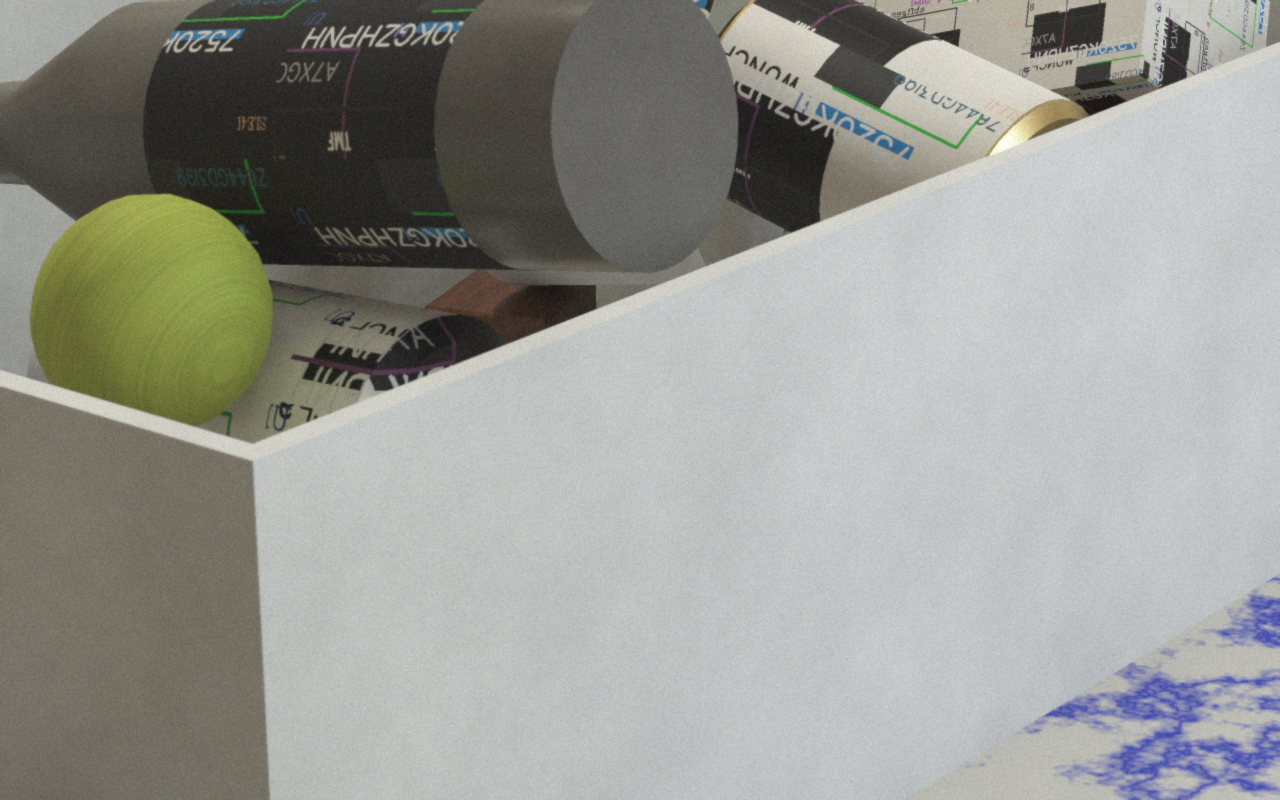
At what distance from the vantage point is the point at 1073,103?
3.627 ft

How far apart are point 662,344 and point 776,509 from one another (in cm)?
7.2

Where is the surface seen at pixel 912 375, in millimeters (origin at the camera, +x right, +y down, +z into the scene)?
(71, -6, 964)

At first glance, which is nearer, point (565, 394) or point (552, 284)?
point (565, 394)

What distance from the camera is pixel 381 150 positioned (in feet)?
3.164

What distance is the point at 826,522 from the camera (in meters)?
0.946

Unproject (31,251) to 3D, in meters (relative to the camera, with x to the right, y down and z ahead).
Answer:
(-0.206, -0.050, 1.246)

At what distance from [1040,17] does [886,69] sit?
0.284 ft

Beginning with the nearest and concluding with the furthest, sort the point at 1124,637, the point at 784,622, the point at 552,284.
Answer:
1. the point at 784,622
2. the point at 1124,637
3. the point at 552,284

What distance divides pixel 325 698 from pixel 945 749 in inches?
10.29

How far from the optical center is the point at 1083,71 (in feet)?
3.789

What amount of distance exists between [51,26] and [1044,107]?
0.348 metres

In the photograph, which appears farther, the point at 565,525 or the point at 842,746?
the point at 842,746

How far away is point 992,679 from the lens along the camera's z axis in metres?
1.027

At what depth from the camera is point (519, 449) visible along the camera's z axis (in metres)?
0.841

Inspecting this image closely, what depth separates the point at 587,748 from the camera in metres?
0.885

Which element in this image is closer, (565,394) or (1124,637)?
(565,394)

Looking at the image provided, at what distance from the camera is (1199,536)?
3.627 ft

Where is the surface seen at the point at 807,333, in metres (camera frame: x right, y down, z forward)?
(0.042, -0.017, 0.922)

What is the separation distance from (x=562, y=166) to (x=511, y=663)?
5.59 inches

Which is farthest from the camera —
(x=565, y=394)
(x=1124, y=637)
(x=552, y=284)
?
(x=552, y=284)

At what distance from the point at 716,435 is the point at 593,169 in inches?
3.29

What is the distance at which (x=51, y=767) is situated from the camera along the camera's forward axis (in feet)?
2.770
